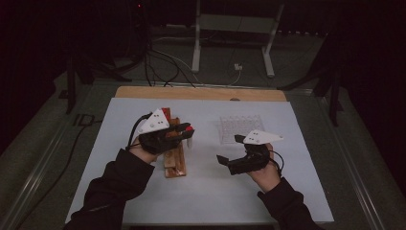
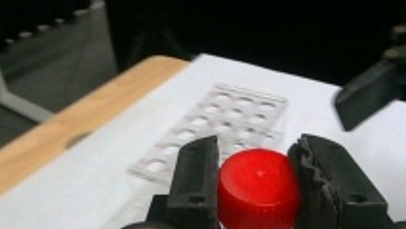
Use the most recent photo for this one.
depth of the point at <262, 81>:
59.1 cm
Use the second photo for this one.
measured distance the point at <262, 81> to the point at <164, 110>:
14.7 cm
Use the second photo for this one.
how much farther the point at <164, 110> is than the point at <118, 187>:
12.3 cm
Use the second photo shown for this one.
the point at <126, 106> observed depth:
58.8 cm
